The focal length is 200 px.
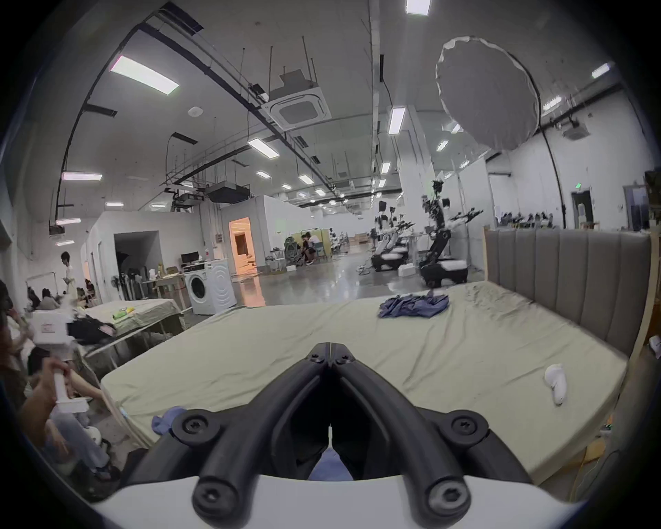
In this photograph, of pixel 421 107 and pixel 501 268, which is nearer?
pixel 501 268

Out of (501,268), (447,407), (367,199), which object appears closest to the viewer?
(447,407)

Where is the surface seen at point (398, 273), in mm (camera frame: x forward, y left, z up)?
(3570, -1295, -156)

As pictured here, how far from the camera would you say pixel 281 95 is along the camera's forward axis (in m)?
2.383

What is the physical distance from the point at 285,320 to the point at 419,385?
2.608ft

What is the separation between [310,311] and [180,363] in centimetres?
76.9

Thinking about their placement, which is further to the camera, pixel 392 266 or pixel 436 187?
pixel 392 266

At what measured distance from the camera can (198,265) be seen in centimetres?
262.4

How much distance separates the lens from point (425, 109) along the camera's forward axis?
495.5cm

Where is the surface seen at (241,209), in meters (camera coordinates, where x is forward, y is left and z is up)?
(7.210, 3.609, 2.255)

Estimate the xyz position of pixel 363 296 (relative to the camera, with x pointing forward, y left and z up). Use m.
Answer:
(2.830, -0.489, -0.465)

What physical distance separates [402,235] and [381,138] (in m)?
4.881

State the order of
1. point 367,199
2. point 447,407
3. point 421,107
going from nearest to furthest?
point 447,407
point 421,107
point 367,199

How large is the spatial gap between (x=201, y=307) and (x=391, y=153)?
25.483 ft

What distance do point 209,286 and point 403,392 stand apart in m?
3.015

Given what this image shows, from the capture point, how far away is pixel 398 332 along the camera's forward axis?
731mm

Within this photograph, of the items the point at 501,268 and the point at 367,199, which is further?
the point at 367,199

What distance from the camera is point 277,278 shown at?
18.222ft

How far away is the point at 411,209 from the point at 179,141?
815.3 cm

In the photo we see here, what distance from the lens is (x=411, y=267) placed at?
3473mm

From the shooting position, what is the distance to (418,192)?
18.541 feet

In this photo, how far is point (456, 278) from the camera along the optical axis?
235.1 cm

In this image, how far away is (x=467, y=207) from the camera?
2781 mm
